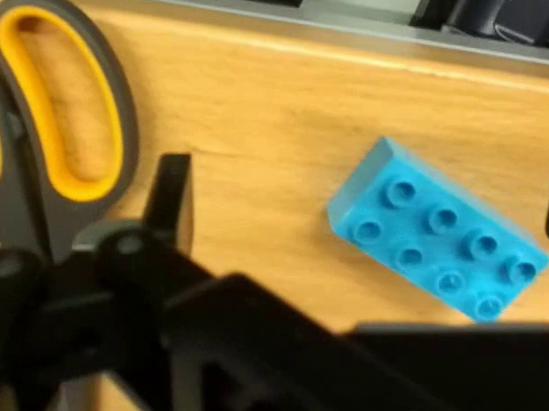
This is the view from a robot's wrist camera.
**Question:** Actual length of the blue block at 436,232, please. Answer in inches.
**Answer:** 2.8 in

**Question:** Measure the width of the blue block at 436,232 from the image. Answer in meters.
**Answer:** 0.035 m

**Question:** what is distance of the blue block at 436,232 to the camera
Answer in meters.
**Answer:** 0.211 m

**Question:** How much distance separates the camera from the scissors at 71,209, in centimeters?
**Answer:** 21.8 cm

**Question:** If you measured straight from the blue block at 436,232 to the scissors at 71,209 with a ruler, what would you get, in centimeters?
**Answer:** 11.9 cm

